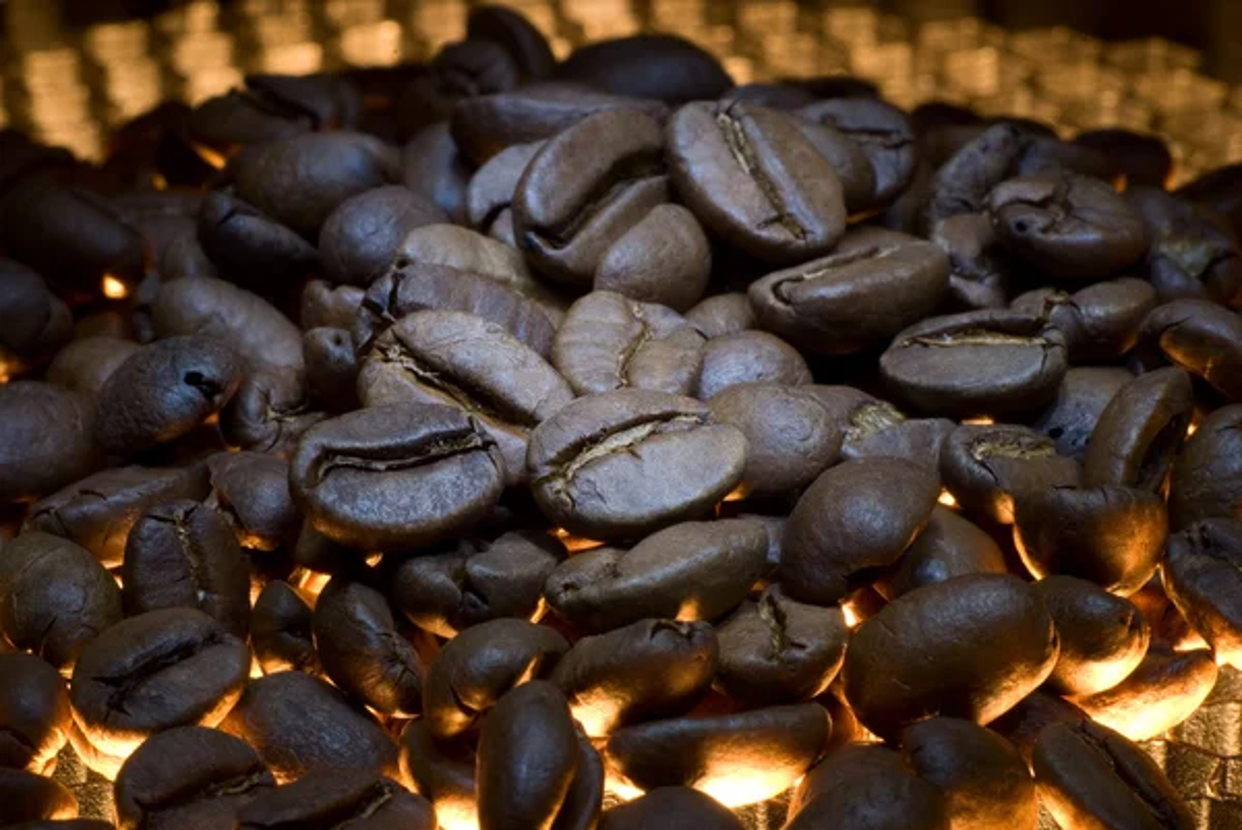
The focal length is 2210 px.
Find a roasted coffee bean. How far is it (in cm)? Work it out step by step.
Pixel: (661, 576)
Edge pixels: (549, 601), (766, 551)
Apparent size = √((766 - 549)² + (601 - 551)²) = 223 px
Physical size ≈ 1.2 cm
Distance = focal length × physical size / apparent size = 2210 × 1.2 / 223 = 11.9 cm
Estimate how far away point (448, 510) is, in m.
0.117
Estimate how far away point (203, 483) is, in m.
0.130
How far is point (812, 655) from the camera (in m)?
0.112
